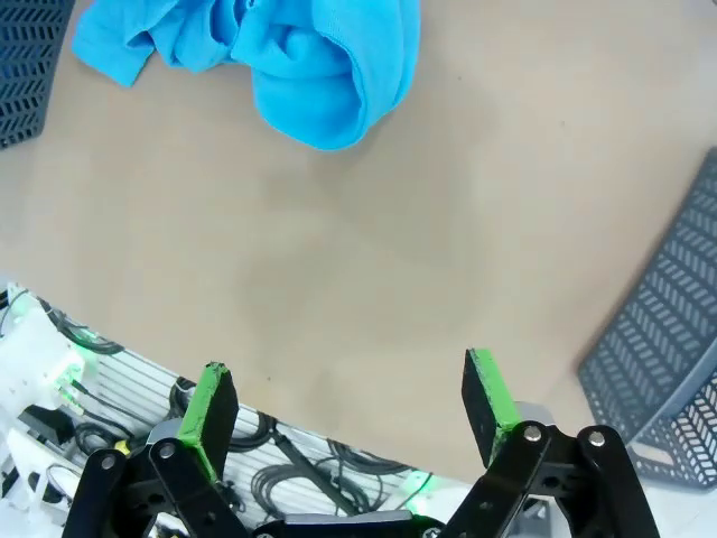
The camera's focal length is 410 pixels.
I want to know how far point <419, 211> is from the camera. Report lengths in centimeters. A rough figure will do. It's roughly 32 cm from the lens.
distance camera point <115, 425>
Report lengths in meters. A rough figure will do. It's about 0.66 m away.
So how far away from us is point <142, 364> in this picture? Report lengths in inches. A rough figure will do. About 24 in.
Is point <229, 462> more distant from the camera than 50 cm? yes
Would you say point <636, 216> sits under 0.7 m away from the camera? yes
